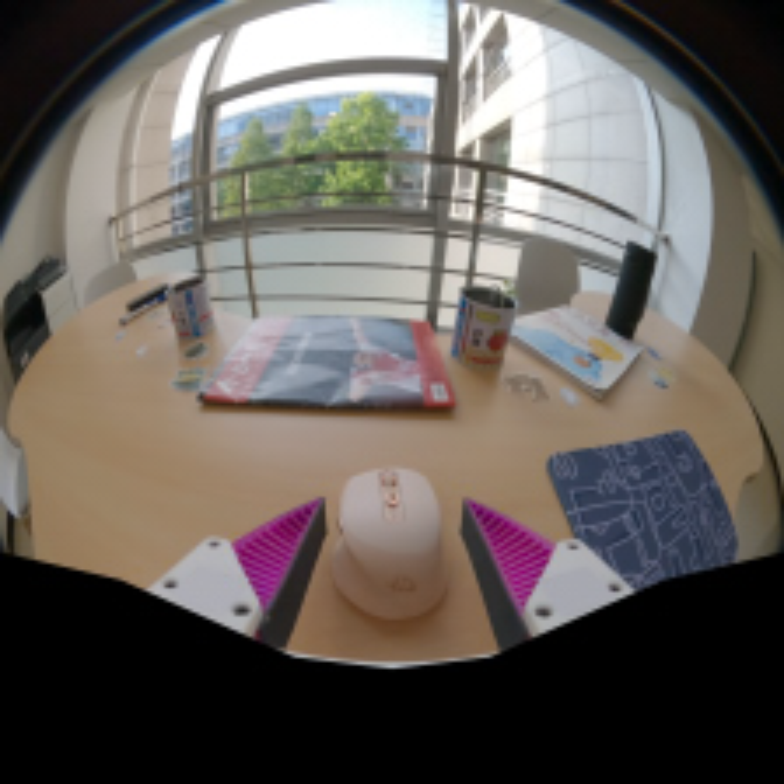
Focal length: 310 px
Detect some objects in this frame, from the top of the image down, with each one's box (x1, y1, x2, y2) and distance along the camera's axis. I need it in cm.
white chair: [514, 238, 581, 315]; 116.5 cm
black cylinder: [606, 242, 658, 340]; 48.5 cm
printed mug: [452, 287, 518, 368]; 32.8 cm
small sticker: [172, 368, 206, 392]; 32.7 cm
small sticker: [504, 374, 550, 402]; 35.0 cm
small sticker: [430, 382, 448, 402]; 31.6 cm
pink computer mouse: [332, 469, 448, 620]; 15.2 cm

